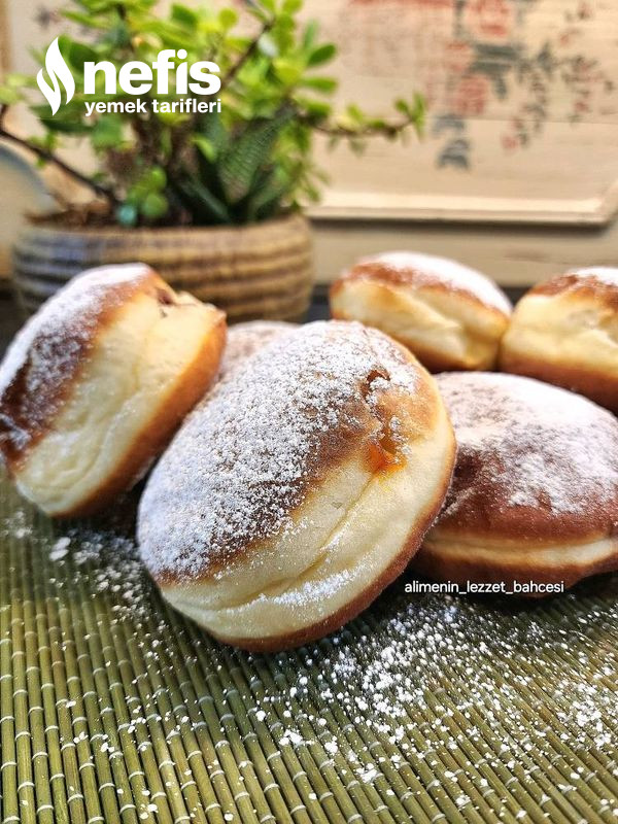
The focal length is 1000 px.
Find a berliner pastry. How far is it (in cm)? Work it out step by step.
Pixel: (299, 488)
Endpoints: (187, 615), (410, 355)
Apparent size = √((410 − 187)² + (615 − 355)²) = 343 px
Real size ≈ 8.3 cm
Depth = focal length × real size / apparent size = 1000 × 8.3 / 343 = 24.2 cm
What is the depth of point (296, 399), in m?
0.25
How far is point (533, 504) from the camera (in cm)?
25.2
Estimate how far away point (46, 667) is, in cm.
24.3
